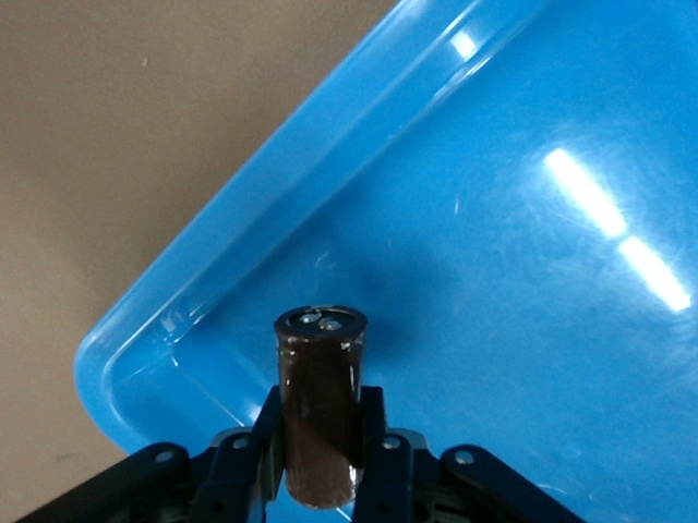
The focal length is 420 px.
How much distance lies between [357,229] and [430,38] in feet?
0.21

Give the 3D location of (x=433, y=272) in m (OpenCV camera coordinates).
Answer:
(0.028, 0.002, 0.149)

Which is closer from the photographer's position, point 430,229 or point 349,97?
point 349,97

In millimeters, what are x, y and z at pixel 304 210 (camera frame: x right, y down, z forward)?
(-16, -19, 146)

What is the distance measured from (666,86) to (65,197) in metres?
0.21

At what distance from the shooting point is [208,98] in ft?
0.46

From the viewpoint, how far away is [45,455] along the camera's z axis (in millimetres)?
227

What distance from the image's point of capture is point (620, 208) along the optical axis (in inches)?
5.17

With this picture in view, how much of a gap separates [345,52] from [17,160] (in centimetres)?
13.2

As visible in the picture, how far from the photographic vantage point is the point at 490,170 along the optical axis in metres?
0.13

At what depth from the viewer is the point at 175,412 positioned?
0.573 ft

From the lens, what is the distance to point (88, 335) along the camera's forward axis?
0.15 metres

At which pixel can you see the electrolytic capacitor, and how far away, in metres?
(319, 421), 0.128 metres

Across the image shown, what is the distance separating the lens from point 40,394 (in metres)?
0.21

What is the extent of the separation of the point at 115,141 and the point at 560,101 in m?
0.15

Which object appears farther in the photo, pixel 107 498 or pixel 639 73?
pixel 639 73

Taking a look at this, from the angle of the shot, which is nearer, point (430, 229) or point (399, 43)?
point (399, 43)

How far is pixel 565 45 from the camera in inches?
4.56
